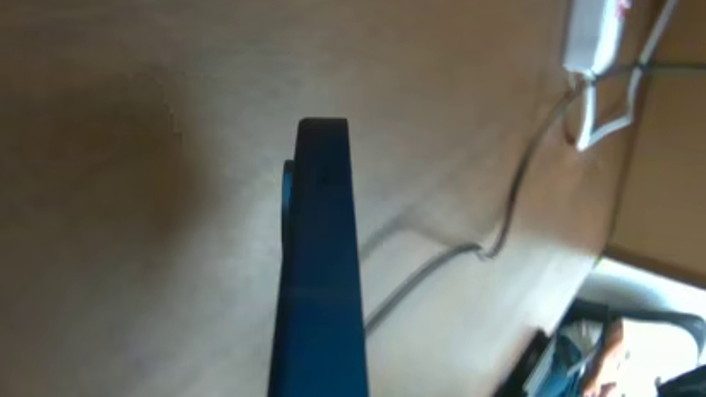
Need depth of point [531, 244] from the camera.

53.1 cm.

If you measured straight from point [531, 244] to point [88, 117] with a ruler, what would you get?

Somewhere around 45.8 cm.

distance camera point [306, 274]

Around 9.3 cm.

Relative to the camera, is point [66, 339] farther off than point [526, 191]? Yes or no?

no

From where this photo was taken, how far away is point [88, 117]?

Maybe 14.5 cm.

Estimate the distance that separates point [306, 274] and point [243, 201].

Roughly 11.2 cm in a straight line.

